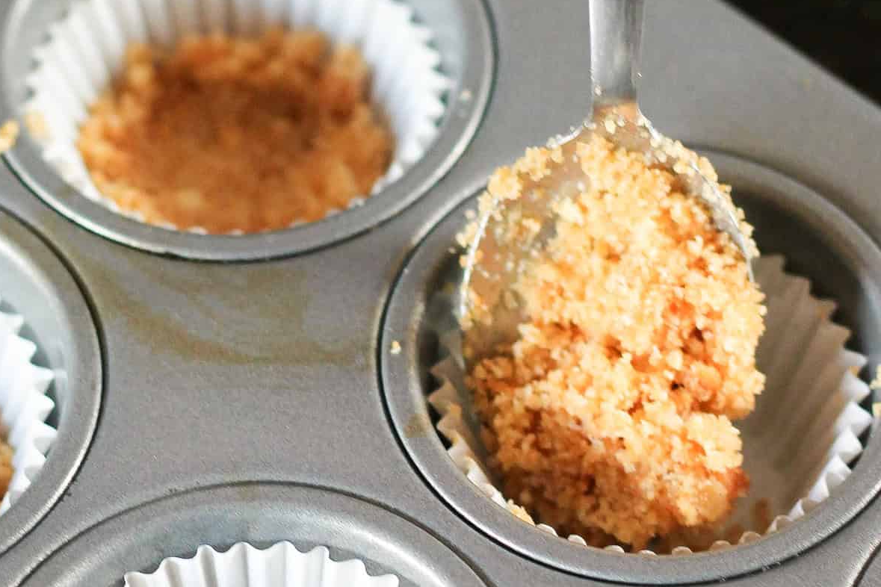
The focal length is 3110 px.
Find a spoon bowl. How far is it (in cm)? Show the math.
Location: (539, 210)
Endpoints: (460, 289), (679, 146)
Size in pixels = sqrt((679 - 460)**2 + (289 - 146)**2) = 262 px
Actual size ~ 3.3 cm
Distance = focal length * actual size / size in pixels = 3110 * 3.3 / 262 = 39.2 cm
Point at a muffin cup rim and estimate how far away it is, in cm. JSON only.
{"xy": [217, 531], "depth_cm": 38.9}
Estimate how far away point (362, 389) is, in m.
0.396
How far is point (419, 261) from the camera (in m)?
0.408
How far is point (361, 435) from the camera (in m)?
0.391
